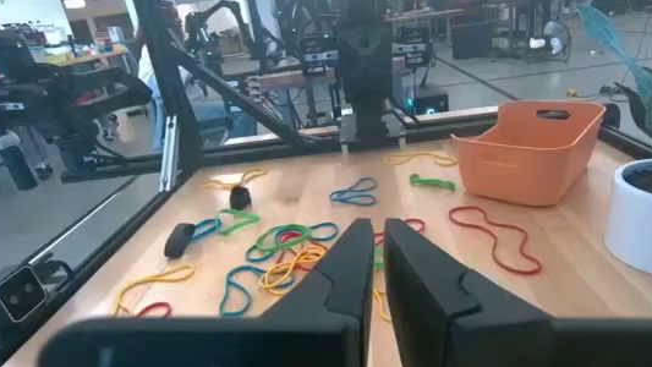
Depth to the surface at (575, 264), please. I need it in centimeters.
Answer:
35.7
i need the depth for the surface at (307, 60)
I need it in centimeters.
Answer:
58.0
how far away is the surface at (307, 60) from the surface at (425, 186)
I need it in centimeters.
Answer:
25.0
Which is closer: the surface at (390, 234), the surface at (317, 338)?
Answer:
surface at (317, 338)
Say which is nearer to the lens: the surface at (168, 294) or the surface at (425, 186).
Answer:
surface at (168, 294)
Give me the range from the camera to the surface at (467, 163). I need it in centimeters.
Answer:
49.0
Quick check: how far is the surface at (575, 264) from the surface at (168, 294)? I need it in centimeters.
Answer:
40.1
